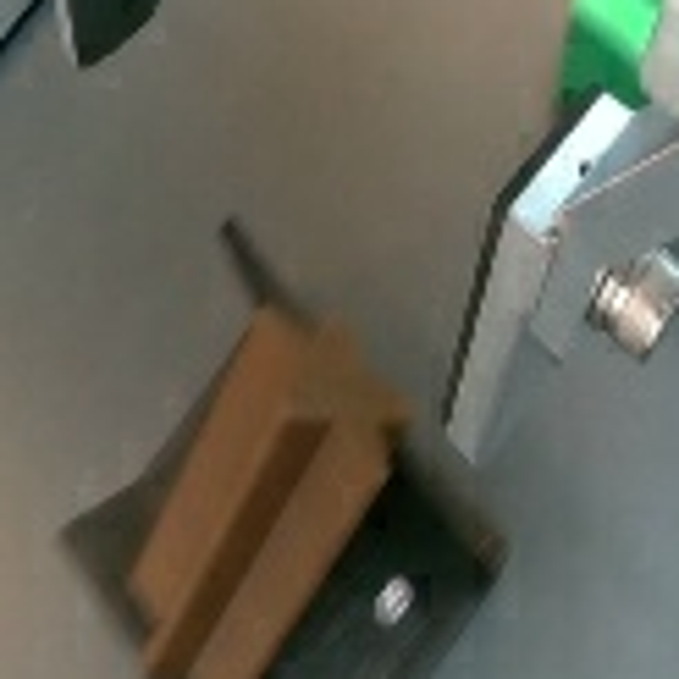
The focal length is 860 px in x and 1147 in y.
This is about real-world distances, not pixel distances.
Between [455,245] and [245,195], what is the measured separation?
9.0 centimetres

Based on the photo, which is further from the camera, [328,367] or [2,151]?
[2,151]

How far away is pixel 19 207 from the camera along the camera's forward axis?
0.381 metres

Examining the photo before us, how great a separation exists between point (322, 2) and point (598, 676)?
236mm

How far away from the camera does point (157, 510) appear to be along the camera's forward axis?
33.6 cm

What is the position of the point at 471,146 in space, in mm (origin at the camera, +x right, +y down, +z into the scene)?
(53, -59, 363)

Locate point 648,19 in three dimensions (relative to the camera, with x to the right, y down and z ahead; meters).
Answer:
(0.106, -0.083, 0.312)

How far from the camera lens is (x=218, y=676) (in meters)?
0.284

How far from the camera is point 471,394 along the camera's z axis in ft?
0.423

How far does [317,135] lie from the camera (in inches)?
14.65

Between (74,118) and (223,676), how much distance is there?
0.209 metres

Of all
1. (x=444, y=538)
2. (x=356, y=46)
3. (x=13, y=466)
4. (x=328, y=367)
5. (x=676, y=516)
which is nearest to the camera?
(x=328, y=367)

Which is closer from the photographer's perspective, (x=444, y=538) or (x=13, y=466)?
(x=444, y=538)

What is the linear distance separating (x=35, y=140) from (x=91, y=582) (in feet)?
0.550

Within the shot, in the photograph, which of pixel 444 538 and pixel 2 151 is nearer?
pixel 444 538

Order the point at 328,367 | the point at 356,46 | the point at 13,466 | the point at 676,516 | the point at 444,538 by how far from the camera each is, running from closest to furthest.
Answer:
the point at 328,367, the point at 444,538, the point at 676,516, the point at 13,466, the point at 356,46

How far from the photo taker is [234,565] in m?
0.266

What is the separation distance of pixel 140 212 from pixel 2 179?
7.1 cm

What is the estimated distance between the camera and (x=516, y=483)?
33.2 cm

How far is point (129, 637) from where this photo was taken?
29.6 cm

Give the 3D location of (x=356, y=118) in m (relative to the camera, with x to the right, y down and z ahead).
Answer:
(0.006, -0.071, 0.372)

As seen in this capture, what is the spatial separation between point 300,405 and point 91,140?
0.641ft

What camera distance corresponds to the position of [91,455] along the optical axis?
1.155 feet
